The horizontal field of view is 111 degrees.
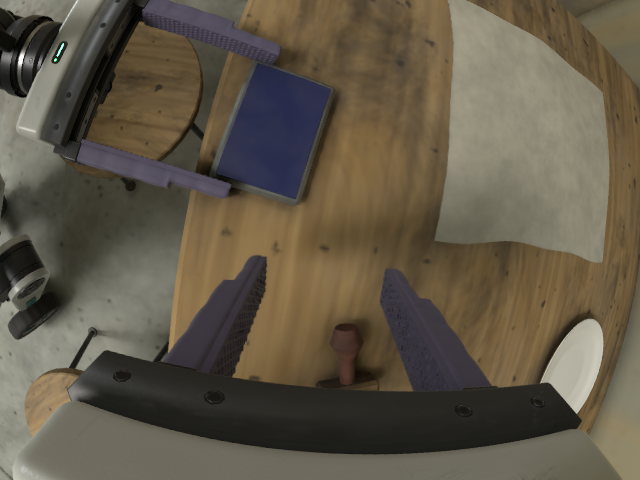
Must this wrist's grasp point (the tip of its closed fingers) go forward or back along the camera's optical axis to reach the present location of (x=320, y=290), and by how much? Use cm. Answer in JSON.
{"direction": "forward", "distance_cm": 7.4}

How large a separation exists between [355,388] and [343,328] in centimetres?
5.8

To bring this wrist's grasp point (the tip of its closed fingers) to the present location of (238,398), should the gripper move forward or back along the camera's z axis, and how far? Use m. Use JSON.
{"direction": "back", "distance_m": 0.140}

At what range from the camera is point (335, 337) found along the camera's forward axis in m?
0.27

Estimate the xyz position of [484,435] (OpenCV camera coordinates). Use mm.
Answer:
(37, 44, 58)

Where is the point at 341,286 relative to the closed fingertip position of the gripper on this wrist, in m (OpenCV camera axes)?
(0.016, 0.015, 0.079)

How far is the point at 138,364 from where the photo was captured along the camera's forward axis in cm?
7.0

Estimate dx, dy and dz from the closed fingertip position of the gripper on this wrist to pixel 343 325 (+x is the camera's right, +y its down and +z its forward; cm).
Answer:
(1.7, 4.9, 7.1)

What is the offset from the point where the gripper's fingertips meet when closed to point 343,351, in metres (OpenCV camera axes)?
(0.017, 0.067, 0.056)

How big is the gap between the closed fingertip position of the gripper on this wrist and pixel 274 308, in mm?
84

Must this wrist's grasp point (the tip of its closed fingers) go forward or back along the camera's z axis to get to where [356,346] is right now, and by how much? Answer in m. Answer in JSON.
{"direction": "forward", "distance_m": 0.056}

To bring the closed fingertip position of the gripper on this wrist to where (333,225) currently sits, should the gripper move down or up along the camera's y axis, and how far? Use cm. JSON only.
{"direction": "up", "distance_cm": 3.8}

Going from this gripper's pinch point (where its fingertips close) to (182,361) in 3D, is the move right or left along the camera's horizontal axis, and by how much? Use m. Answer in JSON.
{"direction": "left", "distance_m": 0.045}

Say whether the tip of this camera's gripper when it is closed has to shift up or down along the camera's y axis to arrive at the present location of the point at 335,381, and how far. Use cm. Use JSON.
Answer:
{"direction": "down", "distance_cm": 10.3}

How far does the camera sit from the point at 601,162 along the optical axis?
386 mm

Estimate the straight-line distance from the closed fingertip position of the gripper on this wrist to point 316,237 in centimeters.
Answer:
7.6

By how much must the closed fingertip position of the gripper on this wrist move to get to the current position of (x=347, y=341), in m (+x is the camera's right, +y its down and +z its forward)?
(0.020, 0.058, 0.056)

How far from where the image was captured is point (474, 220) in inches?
12.47
